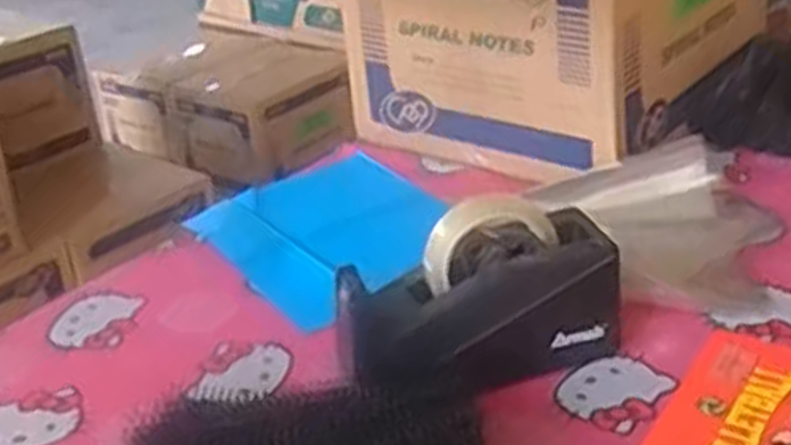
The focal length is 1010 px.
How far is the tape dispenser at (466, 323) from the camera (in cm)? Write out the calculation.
Edge pixels: (337, 346), (620, 270)
Physical span ≈ 20.7 cm
Apparent span = sqrt((620 - 337)^2 + (346 - 270)^2) = 293 px
Distance = focal length * physical span / apparent span = 1010 * 20.7 / 293 = 71.4 cm
